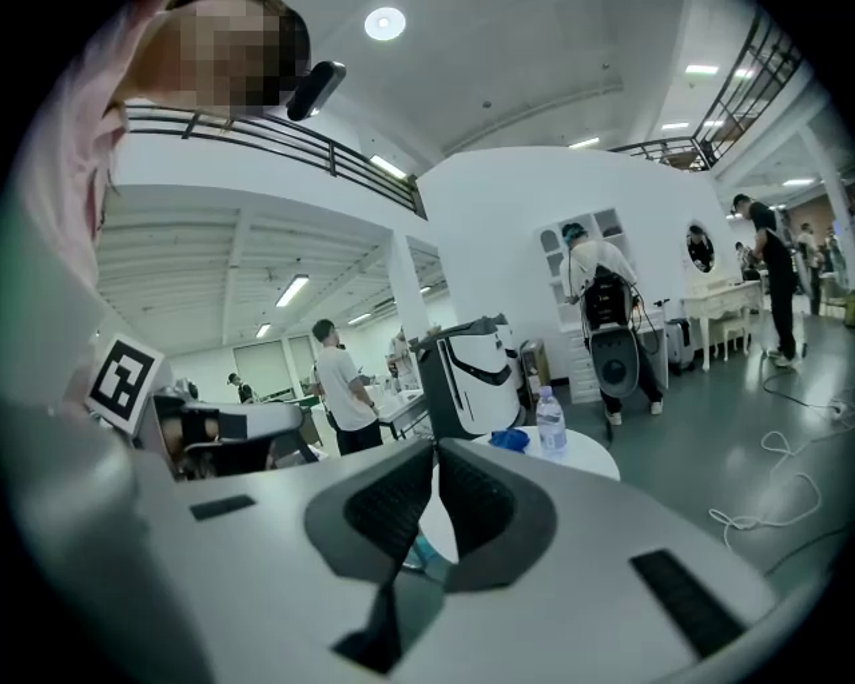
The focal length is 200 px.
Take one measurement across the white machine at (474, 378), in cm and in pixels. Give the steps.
True size ≈ 67.1 cm
Edge pixels: (425, 392), (509, 369)
Size in pixels = √((509 - 425)² + (392 - 369)²) = 87 px
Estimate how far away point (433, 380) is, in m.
1.529
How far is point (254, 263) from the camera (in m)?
1.934
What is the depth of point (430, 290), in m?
5.416
